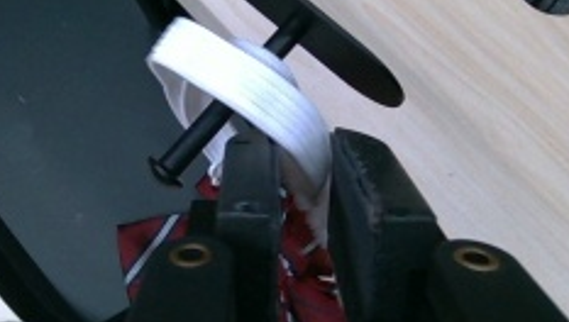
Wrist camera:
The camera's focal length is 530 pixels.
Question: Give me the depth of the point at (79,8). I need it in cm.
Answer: 28.9

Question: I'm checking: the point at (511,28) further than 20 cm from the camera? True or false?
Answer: True.

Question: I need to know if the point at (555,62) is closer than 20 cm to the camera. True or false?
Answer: False.

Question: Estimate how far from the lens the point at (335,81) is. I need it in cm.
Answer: 29.2

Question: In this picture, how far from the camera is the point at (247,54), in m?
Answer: 0.089

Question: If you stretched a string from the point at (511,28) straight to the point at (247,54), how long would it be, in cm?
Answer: 25.6

